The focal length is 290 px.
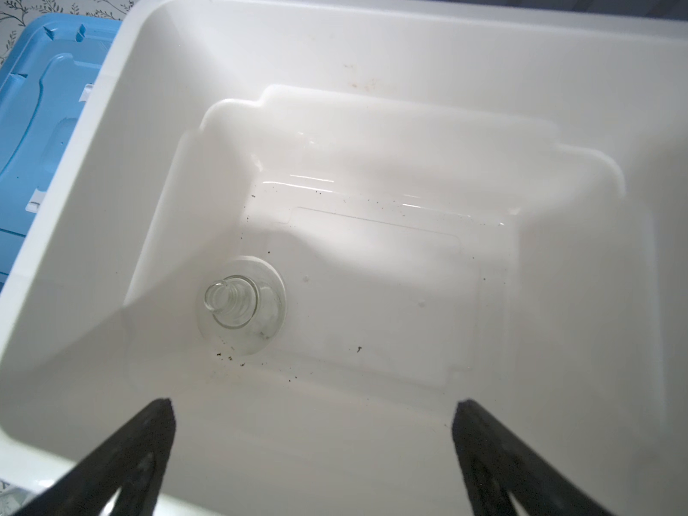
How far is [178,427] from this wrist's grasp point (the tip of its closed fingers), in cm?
11.8

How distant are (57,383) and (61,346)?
1.6 cm

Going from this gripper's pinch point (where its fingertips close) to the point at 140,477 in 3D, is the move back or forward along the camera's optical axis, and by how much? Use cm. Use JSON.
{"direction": "back", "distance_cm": 2.2}

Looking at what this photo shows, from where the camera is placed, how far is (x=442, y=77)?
178 mm

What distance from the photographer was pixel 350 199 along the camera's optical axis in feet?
1.013

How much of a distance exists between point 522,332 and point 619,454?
0.107 meters

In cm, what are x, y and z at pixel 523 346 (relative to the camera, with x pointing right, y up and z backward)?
(15.4, -7.2, -27.1)

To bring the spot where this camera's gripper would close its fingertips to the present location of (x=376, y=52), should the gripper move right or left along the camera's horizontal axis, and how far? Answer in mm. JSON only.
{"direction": "right", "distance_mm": 30}

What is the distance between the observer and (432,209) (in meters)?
0.305

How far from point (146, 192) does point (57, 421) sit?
0.118 m

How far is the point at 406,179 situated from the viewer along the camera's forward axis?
0.277m

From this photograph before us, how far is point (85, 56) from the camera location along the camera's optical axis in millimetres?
338

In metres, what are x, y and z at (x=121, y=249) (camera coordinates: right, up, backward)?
(-0.129, 0.005, -0.155)

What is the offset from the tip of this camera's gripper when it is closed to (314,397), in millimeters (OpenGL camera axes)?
(-17, -70, -171)

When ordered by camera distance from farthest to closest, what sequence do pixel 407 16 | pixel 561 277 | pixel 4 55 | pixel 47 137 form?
pixel 4 55, pixel 47 137, pixel 561 277, pixel 407 16

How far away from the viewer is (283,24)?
15.7cm

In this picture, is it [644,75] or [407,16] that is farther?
[644,75]

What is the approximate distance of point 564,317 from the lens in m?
0.231

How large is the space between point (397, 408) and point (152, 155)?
267 millimetres

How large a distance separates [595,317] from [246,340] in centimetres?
26.9

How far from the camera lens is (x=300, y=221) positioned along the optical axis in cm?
30.3

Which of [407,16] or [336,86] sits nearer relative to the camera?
[407,16]

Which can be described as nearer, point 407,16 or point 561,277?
point 407,16

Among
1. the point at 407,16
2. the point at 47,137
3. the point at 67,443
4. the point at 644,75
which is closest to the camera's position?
the point at 67,443

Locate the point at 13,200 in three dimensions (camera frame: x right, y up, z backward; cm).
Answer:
(-38.4, 6.2, -29.4)

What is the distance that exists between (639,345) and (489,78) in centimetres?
16.3

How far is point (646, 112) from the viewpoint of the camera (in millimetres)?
187
